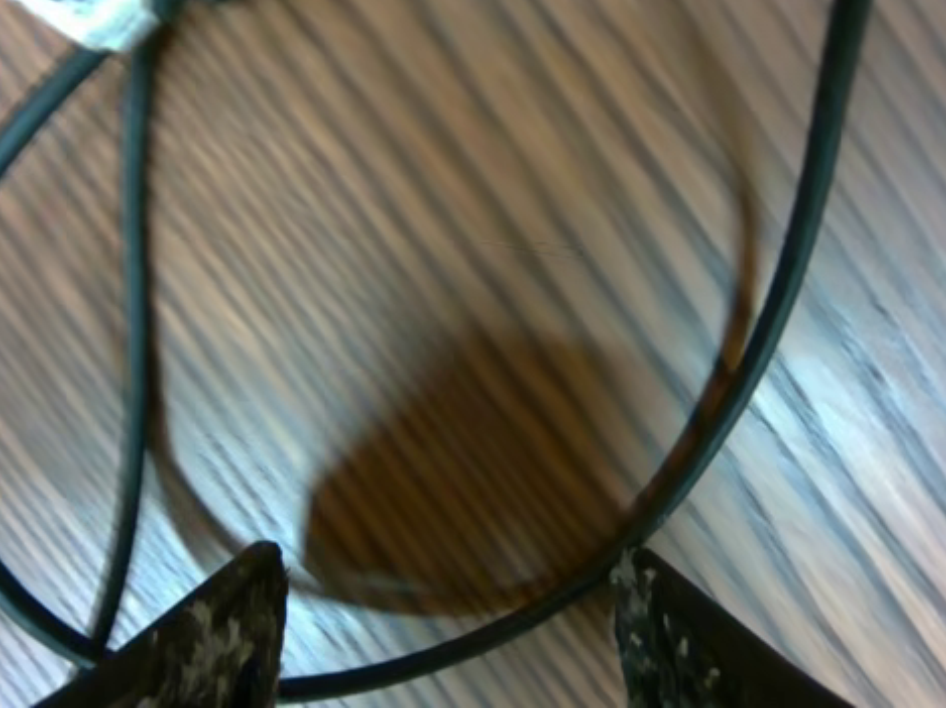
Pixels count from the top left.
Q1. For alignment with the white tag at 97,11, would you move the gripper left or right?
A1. Left

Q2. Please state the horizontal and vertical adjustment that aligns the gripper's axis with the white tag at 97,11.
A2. 4.9 cm left, 7.4 cm up

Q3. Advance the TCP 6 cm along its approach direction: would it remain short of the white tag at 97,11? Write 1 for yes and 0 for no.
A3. 0

